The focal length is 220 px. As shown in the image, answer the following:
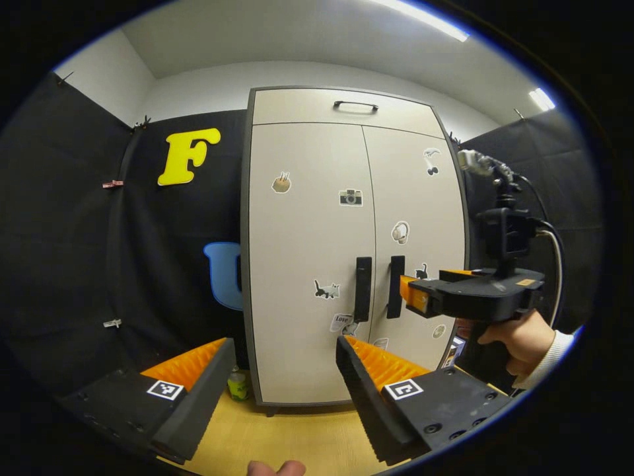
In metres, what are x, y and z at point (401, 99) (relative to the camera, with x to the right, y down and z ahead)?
(0.264, -0.450, 0.454)

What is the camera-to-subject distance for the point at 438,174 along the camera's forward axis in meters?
0.448

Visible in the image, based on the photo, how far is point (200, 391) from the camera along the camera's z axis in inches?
2.45

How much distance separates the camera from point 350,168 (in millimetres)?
431

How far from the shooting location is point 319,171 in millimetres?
425

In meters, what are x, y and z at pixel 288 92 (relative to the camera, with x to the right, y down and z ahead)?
(-0.057, -0.426, 0.427)

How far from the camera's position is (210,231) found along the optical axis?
77.5cm

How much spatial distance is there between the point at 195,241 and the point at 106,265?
1.465ft

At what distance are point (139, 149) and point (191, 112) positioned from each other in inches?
13.44

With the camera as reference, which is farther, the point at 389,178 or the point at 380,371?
the point at 389,178

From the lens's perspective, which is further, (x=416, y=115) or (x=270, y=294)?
(x=416, y=115)

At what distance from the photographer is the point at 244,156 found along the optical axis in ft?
1.339

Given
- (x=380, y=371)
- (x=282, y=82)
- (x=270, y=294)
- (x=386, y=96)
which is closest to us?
(x=380, y=371)

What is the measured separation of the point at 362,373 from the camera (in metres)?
0.091

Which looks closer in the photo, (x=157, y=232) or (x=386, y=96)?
(x=386, y=96)

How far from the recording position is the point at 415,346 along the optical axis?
1.425ft

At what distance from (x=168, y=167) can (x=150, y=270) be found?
52.0cm

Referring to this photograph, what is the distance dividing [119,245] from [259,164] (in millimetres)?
783

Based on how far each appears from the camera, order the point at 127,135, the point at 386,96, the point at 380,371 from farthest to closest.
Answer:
1. the point at 127,135
2. the point at 386,96
3. the point at 380,371

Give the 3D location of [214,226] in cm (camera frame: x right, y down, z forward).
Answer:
(-40.1, -5.4, 77.8)

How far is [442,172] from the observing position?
0.449 m

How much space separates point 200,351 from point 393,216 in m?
0.429

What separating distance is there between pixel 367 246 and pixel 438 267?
0.627 feet
